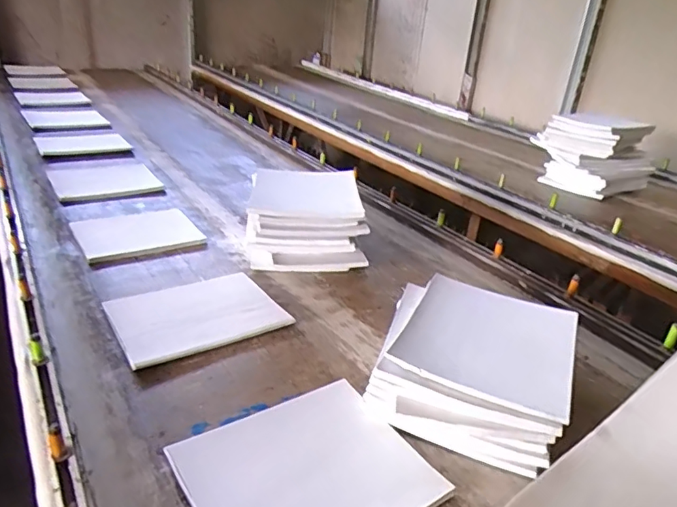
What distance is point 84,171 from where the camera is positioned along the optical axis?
1.553 metres

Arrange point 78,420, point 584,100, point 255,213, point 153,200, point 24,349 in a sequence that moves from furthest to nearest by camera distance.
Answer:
point 584,100 > point 153,200 > point 255,213 > point 24,349 > point 78,420

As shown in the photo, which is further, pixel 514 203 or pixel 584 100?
pixel 584 100

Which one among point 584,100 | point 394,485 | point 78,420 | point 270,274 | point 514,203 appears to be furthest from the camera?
point 584,100

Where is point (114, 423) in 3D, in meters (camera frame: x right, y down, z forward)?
(-0.297, 0.225, 0.690)

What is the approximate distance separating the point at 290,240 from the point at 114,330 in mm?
354

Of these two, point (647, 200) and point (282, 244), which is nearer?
point (282, 244)

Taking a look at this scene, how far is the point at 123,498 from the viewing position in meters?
0.592

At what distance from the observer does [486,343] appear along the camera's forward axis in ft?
2.389

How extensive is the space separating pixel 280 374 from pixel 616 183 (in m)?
1.371

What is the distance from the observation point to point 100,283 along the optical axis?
99.7 cm

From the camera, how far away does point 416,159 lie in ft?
6.450

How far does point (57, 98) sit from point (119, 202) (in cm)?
131.8

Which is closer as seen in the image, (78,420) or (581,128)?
(78,420)

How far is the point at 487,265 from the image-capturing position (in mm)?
1163

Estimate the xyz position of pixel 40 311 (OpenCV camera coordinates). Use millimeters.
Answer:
(-505, 99, 884)

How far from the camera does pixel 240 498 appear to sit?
59.0 centimetres

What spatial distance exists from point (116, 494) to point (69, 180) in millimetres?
1186

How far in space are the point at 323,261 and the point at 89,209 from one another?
63.3 cm

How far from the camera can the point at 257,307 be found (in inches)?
36.35

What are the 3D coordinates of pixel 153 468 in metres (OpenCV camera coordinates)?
(-0.223, 0.258, 0.626)

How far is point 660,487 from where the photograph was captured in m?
0.329

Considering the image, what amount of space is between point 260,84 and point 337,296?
2.071m
